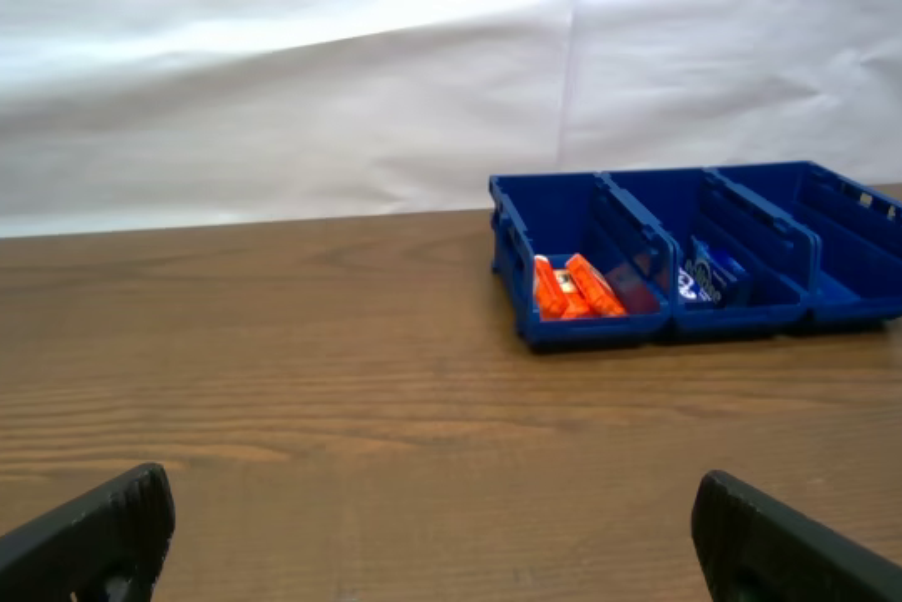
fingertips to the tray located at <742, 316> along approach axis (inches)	10.8
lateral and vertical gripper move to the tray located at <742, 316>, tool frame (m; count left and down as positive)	-0.207, 0.103
